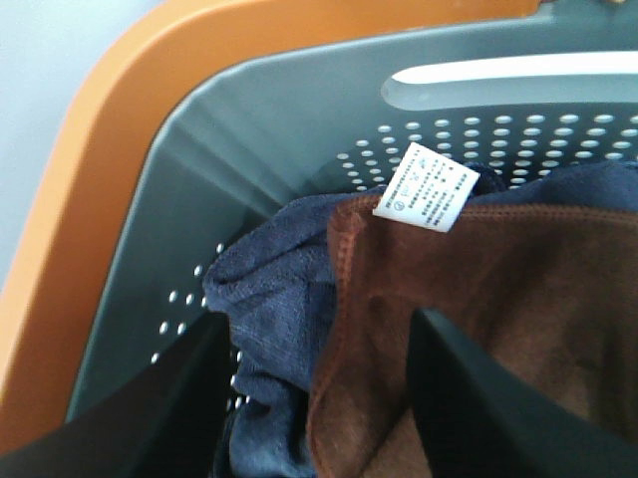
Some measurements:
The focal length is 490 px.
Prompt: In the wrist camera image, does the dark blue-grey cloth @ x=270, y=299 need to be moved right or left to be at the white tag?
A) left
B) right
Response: B

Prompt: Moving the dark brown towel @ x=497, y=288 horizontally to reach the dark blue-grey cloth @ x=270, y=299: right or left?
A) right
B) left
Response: B

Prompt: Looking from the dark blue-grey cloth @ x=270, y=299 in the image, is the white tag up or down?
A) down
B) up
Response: B

